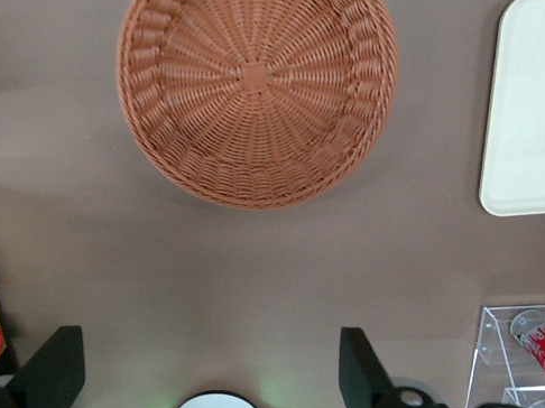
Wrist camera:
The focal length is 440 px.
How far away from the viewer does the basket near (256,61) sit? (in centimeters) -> Roughly 48.3 cm
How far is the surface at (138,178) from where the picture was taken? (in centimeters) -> Roughly 54.6 cm
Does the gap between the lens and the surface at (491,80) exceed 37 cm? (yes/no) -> Yes
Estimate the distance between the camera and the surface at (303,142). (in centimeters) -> Roughly 52.3 cm
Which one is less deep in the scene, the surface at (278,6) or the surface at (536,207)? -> The surface at (278,6)
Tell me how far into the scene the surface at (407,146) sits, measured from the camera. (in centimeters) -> Roughly 54.4 cm
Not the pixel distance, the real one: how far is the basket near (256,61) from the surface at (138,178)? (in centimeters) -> Roughly 20.9 cm
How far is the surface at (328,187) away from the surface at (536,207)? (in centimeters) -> Roughly 29.0 cm
